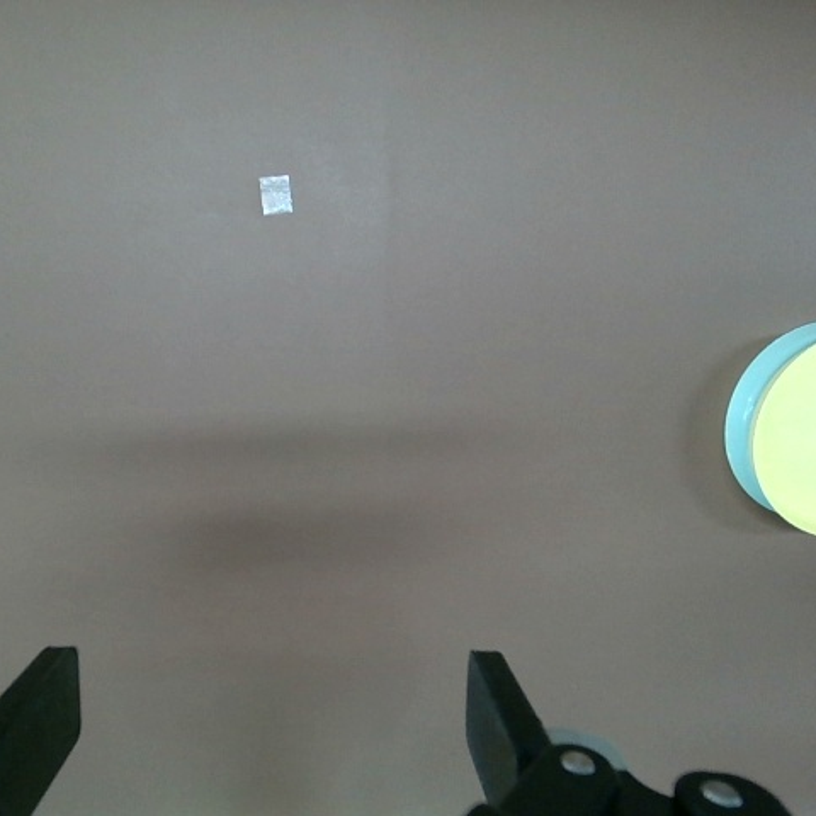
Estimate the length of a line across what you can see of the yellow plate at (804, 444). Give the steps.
Actual size ≈ 15.5 cm
Endpoints: (804, 352), (804, 529)
Size in pixels = 529 - 352 = 177 px
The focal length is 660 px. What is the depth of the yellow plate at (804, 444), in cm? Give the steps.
Distance = focal length * actual size / size in pixels = 660 * 15.5 / 177 = 57.8 cm
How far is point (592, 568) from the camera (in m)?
0.61
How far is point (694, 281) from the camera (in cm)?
56.0
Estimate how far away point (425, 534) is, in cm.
59.5
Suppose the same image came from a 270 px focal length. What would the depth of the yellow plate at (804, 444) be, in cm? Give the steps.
Distance = focal length * actual size / size in pixels = 270 * 15.5 / 177 = 23.6 cm
